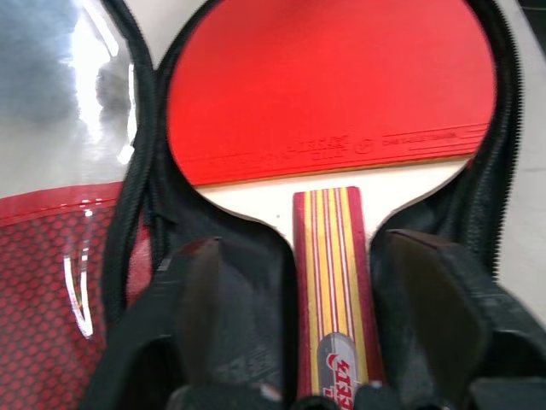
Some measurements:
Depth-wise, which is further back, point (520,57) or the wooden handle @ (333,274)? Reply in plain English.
In terms of distance to the camera, between point (520,57) and the wooden handle @ (333,274) the larger belongs to point (520,57).
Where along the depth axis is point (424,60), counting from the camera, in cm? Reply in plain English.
In camera coordinates, point (424,60) has a depth of 13.9 cm.
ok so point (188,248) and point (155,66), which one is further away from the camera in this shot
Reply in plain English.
Between point (155,66) and point (188,248), the one that lies farther from the camera is point (155,66).
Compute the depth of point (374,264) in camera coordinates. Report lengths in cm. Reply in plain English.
Point (374,264) sits 11.1 cm from the camera.
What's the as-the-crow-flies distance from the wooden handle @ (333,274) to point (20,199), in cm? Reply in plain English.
From the wooden handle @ (333,274) to point (20,199) it is 11.6 cm.
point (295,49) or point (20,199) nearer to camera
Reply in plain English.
Of point (295,49) and point (20,199), the lower depth value goes to point (20,199).
